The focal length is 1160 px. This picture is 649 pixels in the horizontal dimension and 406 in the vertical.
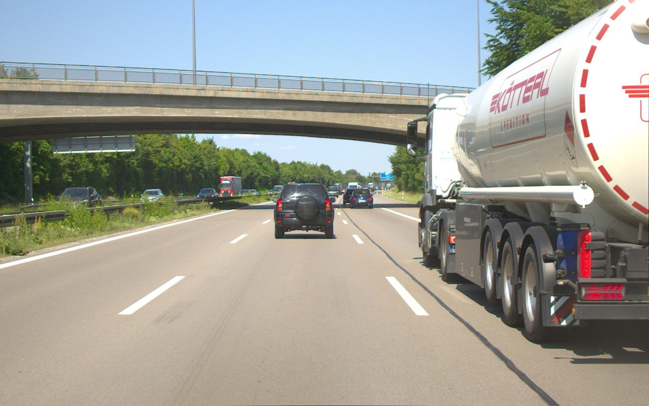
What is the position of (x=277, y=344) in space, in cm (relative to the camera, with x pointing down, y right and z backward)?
(141, -43, -1125)

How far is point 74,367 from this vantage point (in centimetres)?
983

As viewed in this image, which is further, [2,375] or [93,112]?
[93,112]

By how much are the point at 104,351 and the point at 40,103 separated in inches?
2378

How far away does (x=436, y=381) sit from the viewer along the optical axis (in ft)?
30.2

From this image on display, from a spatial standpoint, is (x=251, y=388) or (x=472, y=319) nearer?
(x=251, y=388)

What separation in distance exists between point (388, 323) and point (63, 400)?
540cm

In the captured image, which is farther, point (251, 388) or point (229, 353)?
point (229, 353)

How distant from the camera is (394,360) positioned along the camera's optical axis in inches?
403

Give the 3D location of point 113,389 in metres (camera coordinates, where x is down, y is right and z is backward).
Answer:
(1.43, -1.57, -8.73)

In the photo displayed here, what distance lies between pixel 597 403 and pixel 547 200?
129 inches

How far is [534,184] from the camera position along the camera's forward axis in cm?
1272

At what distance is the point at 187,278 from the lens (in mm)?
19419

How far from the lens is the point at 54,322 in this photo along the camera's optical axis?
13.1m

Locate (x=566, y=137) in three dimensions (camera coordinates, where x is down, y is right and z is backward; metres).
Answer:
(-0.56, 2.23, -10.59)

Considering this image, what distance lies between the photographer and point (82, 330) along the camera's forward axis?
1224 cm

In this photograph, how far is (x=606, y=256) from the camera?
9.33m

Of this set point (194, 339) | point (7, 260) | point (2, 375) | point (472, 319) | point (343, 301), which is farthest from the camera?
point (7, 260)

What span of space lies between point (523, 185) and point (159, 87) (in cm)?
6212

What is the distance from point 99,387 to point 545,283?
14.3 feet

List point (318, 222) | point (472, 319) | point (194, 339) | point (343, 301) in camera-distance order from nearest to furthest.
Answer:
1. point (194, 339)
2. point (472, 319)
3. point (343, 301)
4. point (318, 222)

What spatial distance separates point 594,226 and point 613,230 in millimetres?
157

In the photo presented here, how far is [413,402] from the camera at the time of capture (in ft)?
27.2
